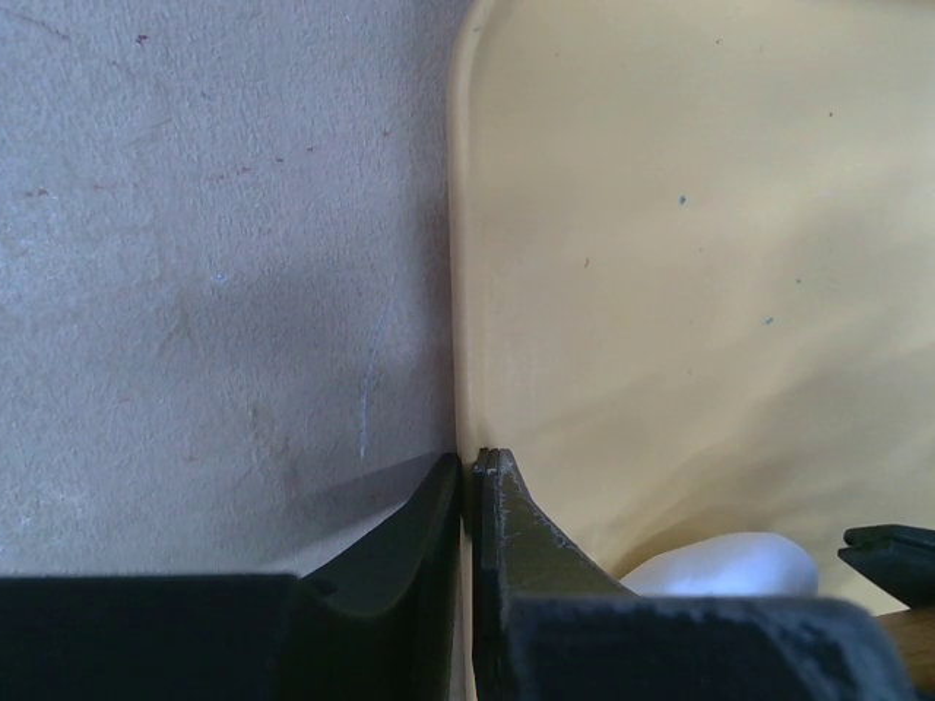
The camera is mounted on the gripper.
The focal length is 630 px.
1. Cropping away the half of the image without the part of the yellow tray at <767, 175>, which half would be kept, left or right?
right
2. Does the left side of the frame lie nearer to the yellow tray at <767, 175> than the right side does?
no
